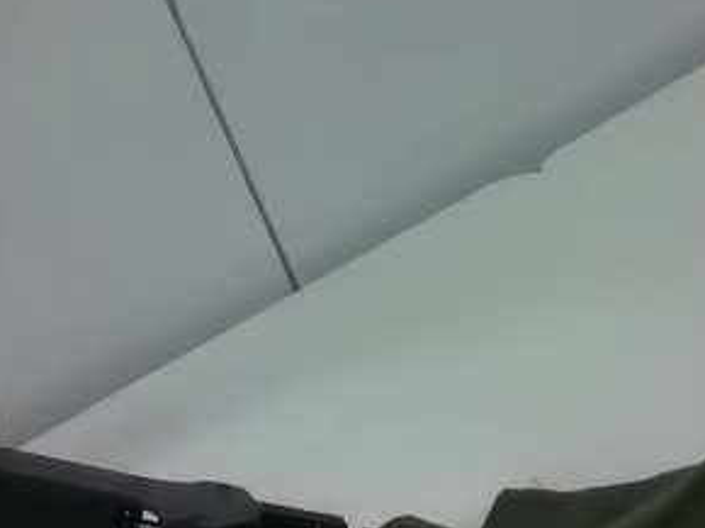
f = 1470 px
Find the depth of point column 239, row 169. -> Approximately 86.5 cm
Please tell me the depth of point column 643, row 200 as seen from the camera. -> Approximately 78.5 cm
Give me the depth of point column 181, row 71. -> Approximately 83.7 cm
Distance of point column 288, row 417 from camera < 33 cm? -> No
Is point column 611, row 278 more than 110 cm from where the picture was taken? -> No
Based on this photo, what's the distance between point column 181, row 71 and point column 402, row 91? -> Approximately 14.0 cm
